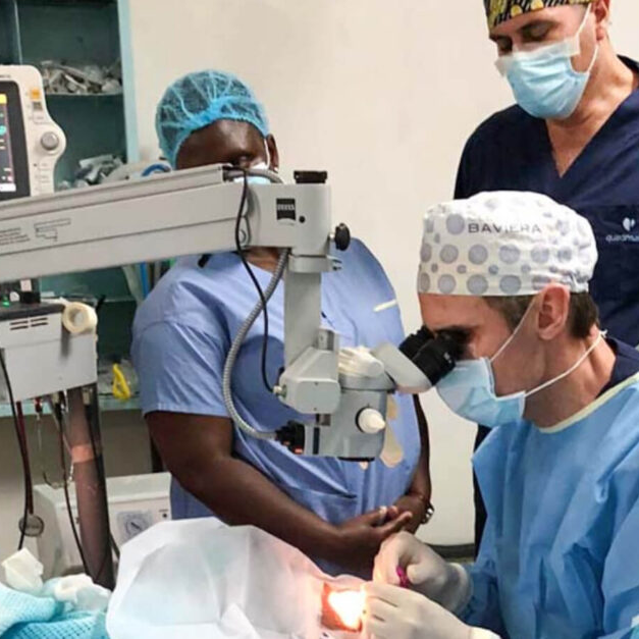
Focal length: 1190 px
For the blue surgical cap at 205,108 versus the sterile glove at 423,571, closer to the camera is the sterile glove.
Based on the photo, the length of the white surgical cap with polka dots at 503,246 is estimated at 0.20m.
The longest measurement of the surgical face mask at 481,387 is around 0.21m.
